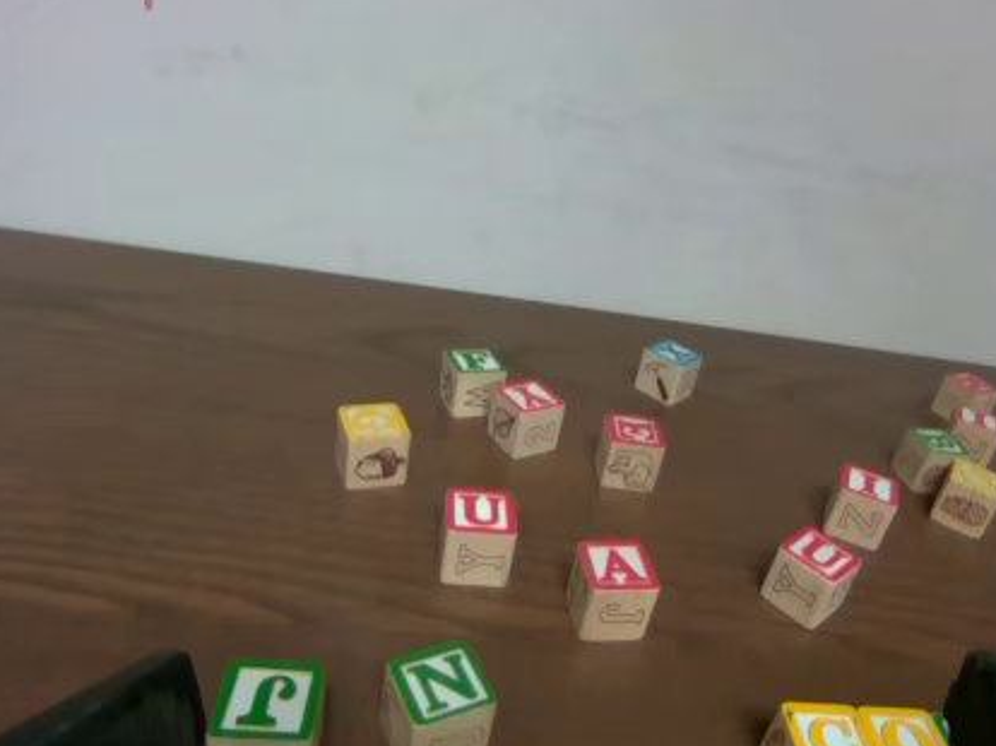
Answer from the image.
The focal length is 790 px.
Question: How far are the tips of the gripper jaws from the blue-faced cube @ x=672, y=362?
Answer: 42.3 centimetres

